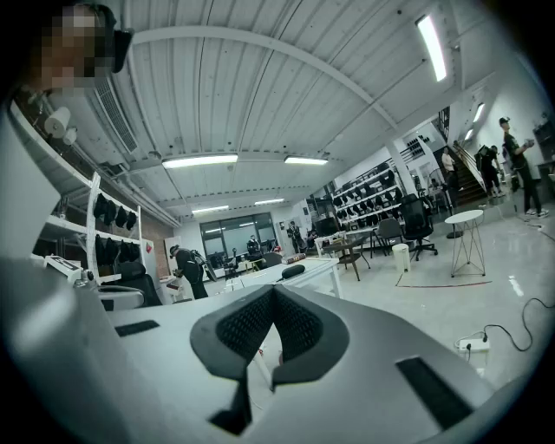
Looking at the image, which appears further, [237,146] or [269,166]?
[269,166]

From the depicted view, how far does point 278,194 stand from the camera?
4.930 meters

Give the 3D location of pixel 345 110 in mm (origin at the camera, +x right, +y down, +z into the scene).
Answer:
(1268, -2032, 1842)

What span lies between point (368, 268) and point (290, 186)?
384.2 cm

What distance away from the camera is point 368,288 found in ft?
5.204

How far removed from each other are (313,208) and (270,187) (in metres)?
2.104

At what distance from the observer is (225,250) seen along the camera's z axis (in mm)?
4319

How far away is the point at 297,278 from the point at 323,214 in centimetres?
511.7

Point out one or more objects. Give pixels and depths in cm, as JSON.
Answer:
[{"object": "distant table", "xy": [303, 276], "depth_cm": 78.4}]

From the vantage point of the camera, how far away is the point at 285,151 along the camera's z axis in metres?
2.838

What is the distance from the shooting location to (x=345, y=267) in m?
2.709

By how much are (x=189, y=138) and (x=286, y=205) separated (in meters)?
4.194

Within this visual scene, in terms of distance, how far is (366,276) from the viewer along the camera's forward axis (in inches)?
77.60

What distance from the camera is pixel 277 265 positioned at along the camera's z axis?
50.50 inches

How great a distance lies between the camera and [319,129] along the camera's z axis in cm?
230.4

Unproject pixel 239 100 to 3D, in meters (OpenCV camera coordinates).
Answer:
(-0.507, -1.638, 1.380)

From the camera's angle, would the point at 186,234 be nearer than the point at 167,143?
No
